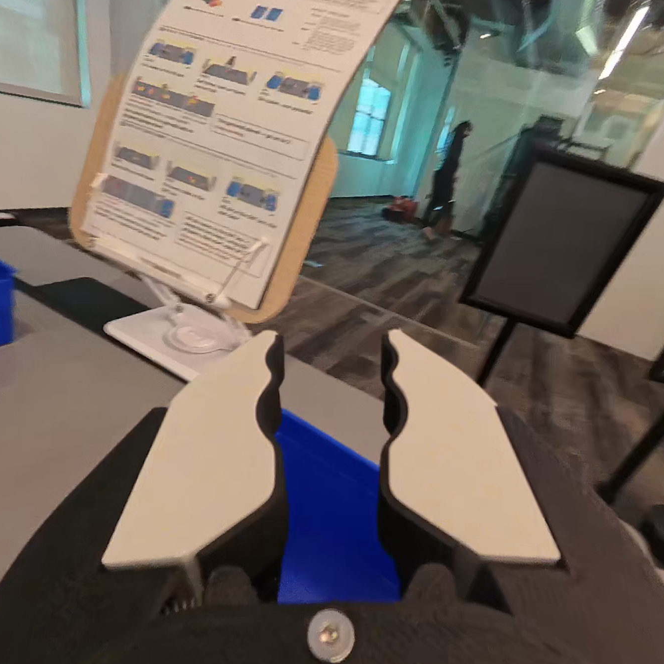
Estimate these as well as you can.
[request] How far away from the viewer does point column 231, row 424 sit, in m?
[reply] 0.088
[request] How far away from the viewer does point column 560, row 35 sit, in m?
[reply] 5.194
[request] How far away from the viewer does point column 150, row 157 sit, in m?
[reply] 0.518
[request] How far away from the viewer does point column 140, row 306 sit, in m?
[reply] 0.695
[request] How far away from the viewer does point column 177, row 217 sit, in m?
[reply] 0.502
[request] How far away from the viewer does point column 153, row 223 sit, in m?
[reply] 0.512
